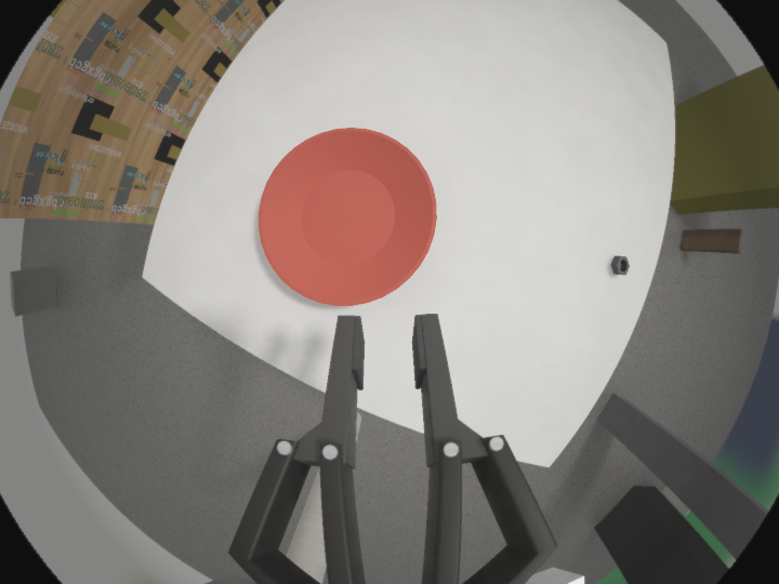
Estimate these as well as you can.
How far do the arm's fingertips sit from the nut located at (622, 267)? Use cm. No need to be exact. 27 cm
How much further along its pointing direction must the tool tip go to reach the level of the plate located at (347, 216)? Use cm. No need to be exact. 13 cm
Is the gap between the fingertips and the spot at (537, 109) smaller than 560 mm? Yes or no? yes
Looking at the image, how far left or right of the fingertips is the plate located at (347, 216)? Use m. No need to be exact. left: 0.03 m
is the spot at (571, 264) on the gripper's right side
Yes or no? yes
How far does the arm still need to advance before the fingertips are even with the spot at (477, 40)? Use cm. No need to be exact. 26 cm
